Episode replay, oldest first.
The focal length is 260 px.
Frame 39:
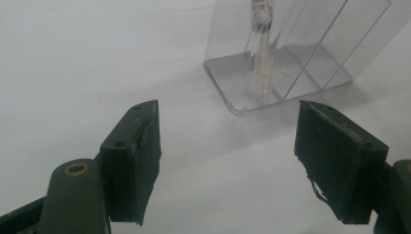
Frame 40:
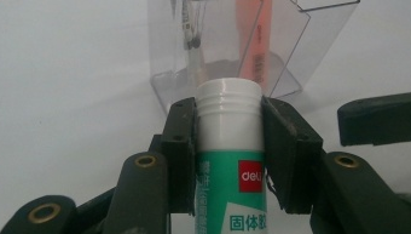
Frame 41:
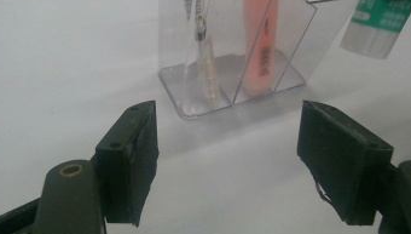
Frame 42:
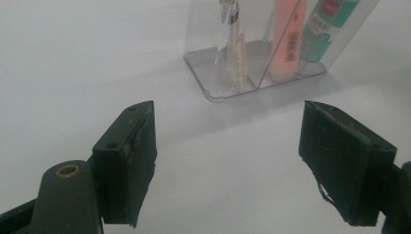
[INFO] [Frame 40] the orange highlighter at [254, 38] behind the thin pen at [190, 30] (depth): 2.3 cm
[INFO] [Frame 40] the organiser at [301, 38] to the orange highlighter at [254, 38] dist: 4.1 cm
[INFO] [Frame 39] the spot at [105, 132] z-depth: 16.5 cm
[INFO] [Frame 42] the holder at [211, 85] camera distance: 19.8 cm
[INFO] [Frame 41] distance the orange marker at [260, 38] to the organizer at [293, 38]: 3.0 cm
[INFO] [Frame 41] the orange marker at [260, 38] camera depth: 16.1 cm
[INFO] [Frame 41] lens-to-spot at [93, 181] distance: 6.4 cm
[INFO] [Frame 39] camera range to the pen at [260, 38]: 14.4 cm
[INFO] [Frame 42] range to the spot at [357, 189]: 7.3 cm
